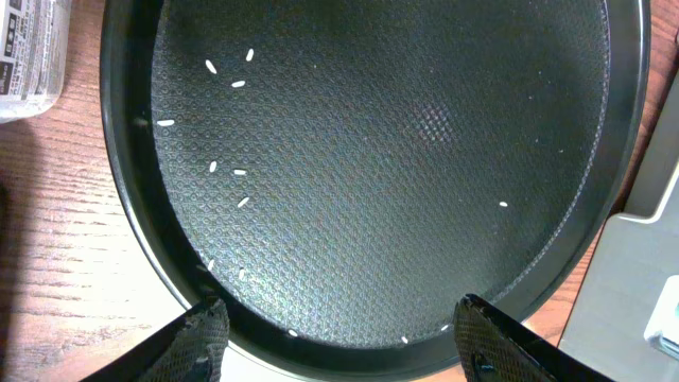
How much distance separates the camera from the spot at pixel (151, 124), in centimeters? A rough figure will do. Spell it out.
Answer:
sixteen centimetres
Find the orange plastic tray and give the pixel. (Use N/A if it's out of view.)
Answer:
N/A
How far is the spot at pixel (144, 273) from where the picture was taken, in centimeters? A rough figure will do. Spell it out.
Answer:
eighteen centimetres
Give the pixel coordinates of the round black tray. (Use N/A if it's out of view.)
Answer:
(139, 212)
